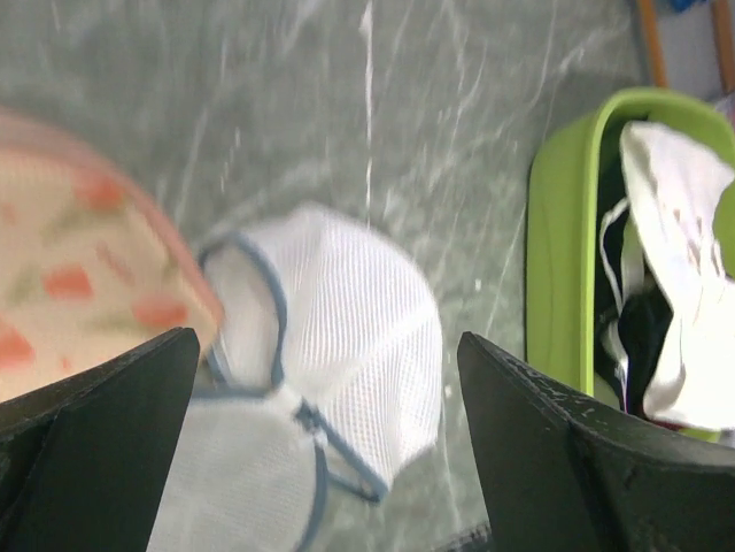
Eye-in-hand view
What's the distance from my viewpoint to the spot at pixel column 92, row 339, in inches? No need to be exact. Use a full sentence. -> The camera sees the spot at pixel column 92, row 339 at a depth of 10 in.
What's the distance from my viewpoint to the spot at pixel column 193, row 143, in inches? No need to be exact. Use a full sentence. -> The camera sees the spot at pixel column 193, row 143 at a depth of 11 in.
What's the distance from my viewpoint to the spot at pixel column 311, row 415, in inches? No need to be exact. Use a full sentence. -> The camera sees the spot at pixel column 311, row 415 at a depth of 12 in.
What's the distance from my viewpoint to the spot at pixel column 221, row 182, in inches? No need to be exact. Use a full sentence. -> The camera sees the spot at pixel column 221, row 182 at a depth of 12 in.
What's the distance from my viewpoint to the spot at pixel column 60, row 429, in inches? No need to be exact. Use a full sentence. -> The camera sees the spot at pixel column 60, row 429 at a depth of 3 in.
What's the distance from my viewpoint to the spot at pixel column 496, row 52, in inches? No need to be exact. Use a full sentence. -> The camera sees the spot at pixel column 496, row 52 at a depth of 17 in.
